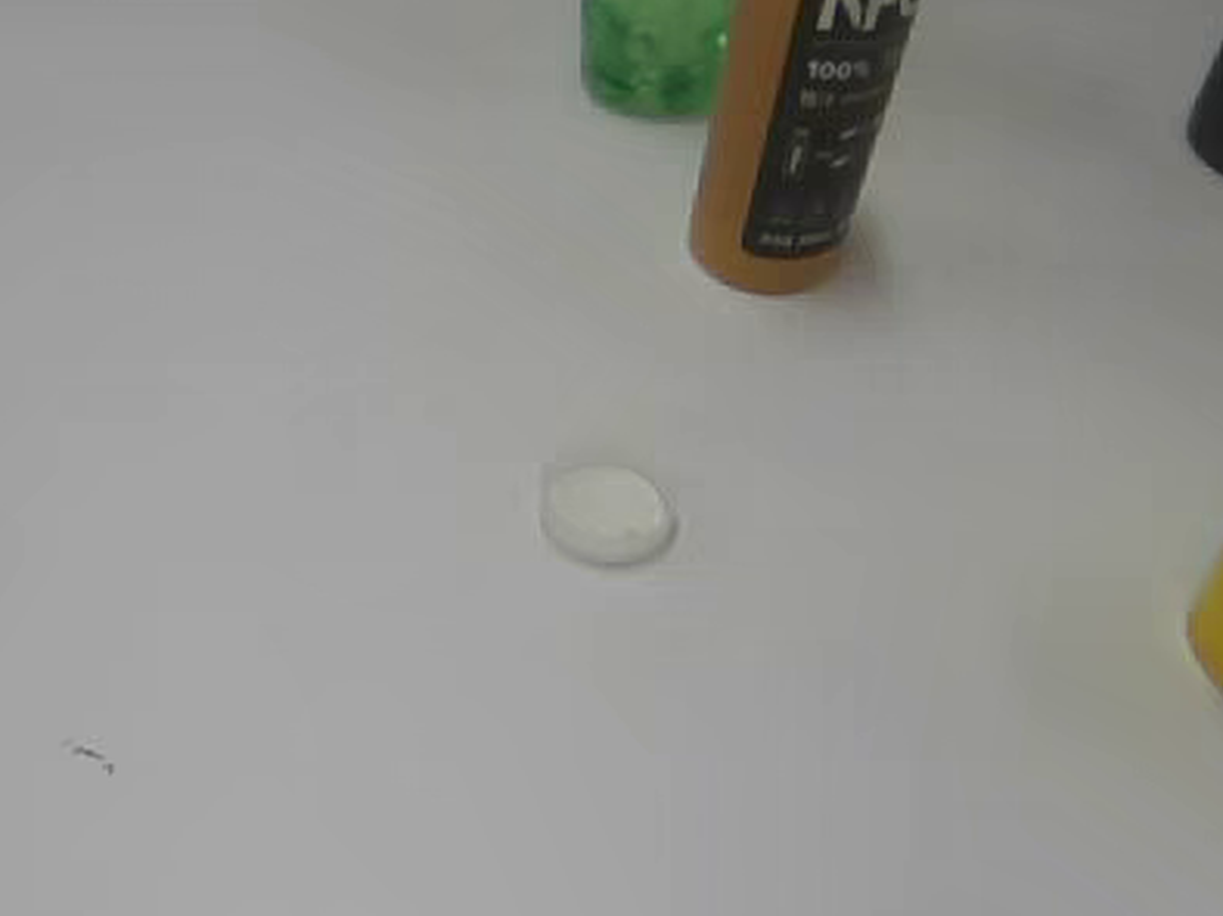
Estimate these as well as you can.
Edge to edge, the small white cap at (603, 510) spans 3.8 centimetres.
The Euclidean distance from the bottle at (817, 29) to the small white cap at (603, 510) measures 14.3 centimetres.
